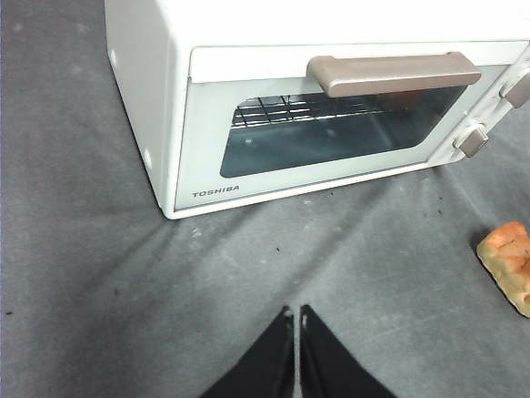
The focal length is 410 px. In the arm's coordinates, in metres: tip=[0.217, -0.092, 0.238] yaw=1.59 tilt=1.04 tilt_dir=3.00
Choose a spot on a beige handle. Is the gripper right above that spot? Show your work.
Beige handle: at (395, 74)
Where the gripper would land: below the image
Offset right in the image ~ 0.071 m
Offset up in the image ~ 0.179 m
Image right, in the arm's axes = (cos(yaw), sin(yaw)) = (cos(1.59), sin(1.59)) = (-0.019, 1.000)
Image up, in the arm's axes = (-sin(yaw), cos(yaw)) = (-1.000, -0.019)
Move = offset right * image right + offset up * image up = 0.071 * (-0.019, 1.000) + 0.179 * (-1.000, -0.019) = (-0.180, 0.068) m
New position = tip + move = (0.217, -0.092) + (-0.180, 0.068) = (0.037, -0.024) m
Distance to move = sqrt((-0.180)**2 + 0.068**2) = 0.192 m
Lined up (within 0.02 m)? 0.192 >= 0.02, so no
